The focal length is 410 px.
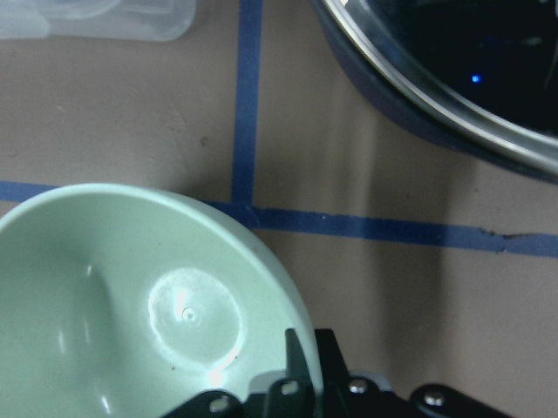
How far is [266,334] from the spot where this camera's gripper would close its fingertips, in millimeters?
23

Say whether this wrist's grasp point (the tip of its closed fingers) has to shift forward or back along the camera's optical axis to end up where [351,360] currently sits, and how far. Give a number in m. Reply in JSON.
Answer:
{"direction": "forward", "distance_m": 0.028}

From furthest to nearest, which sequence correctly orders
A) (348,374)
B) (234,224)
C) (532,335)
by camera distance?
(532,335), (234,224), (348,374)

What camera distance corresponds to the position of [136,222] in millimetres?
169

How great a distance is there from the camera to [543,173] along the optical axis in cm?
9.6

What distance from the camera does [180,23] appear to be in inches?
6.93

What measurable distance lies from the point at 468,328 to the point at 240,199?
116mm

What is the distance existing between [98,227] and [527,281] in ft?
0.60

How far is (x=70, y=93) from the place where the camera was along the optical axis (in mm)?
188

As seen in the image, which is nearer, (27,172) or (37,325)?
(37,325)

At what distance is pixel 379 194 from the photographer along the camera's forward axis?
17.4 cm

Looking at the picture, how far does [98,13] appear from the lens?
0.18 meters

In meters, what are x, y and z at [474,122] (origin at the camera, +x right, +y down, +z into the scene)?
(0.048, -0.022, 0.100)

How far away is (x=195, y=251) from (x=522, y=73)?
14.3cm

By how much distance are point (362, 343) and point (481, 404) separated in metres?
0.09

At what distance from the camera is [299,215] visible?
0.18 meters

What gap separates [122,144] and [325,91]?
0.315 feet

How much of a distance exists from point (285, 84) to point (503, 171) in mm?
97

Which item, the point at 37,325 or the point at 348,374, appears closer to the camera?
the point at 348,374

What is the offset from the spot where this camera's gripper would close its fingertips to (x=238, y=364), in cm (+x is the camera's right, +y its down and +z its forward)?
(-3.1, 1.4, 2.7)

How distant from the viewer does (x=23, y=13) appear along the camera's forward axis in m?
0.18

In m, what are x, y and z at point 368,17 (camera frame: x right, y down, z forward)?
(0.023, -0.051, 0.107)

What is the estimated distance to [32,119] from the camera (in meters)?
0.19

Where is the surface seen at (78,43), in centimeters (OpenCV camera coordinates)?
(-9.2, -7.5, 18.4)

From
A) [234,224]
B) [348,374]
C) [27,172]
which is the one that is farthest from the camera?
[27,172]

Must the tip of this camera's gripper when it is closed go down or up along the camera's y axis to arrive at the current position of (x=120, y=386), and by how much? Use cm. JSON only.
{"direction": "down", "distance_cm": 2.4}

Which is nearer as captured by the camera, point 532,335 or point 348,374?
point 348,374
